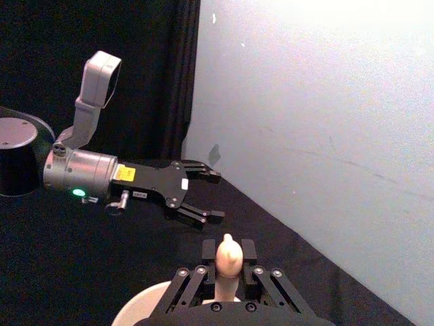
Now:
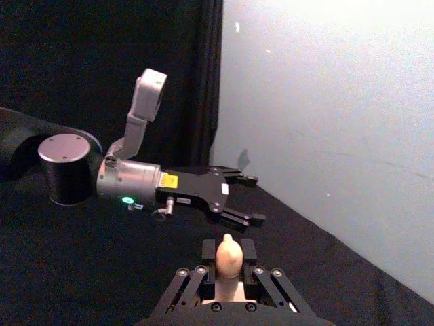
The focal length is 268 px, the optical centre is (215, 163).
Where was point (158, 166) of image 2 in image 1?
[114, 158]
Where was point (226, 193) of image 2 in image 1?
[186, 188]
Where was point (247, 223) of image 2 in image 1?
[204, 220]
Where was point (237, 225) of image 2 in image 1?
[194, 222]
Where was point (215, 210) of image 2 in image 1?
[172, 205]
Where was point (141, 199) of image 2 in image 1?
[94, 192]
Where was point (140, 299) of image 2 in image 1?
[89, 297]
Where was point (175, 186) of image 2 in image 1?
[131, 179]
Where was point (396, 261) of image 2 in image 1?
[353, 259]
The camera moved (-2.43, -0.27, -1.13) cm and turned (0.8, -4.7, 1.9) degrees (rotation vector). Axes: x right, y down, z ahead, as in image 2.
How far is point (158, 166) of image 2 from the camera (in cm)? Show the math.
Same point in image 1: (114, 158)
Lens distortion: small
Corrected for the turn = (114, 158) rotated by (-0.8, 4.7, -1.9) degrees = (138, 165)
Disparity in x = 138 − 158 = -20 px
Pixels from centre = 138 − 215 = -77 px
Depth = (focal length × move right − pixels from centre × move ahead) / disparity = (268 × (-2.43) − (-77) × (-1.13)) / (-20) = (-651.24 − 87.01) / (-20) = -738.25 / (-20) = 36.9 cm
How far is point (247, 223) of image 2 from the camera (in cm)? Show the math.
Same point in image 1: (204, 220)
Lens distortion: small
Corrected for the turn = (204, 220) rotated by (-0.8, 4.7, -1.9) degrees = (228, 224)
Disparity in x = 228 − 247 = -19 px
Pixels from centre = 228 − 215 = 13 px
Depth = (focal length × move right − pixels from centre × move ahead) / disparity = (268 × (-2.43) − 13 × (-1.13)) / (-19) = (-651.24 − (-14.69)) / (-19) = -636.55 / (-19) = 33.5 cm
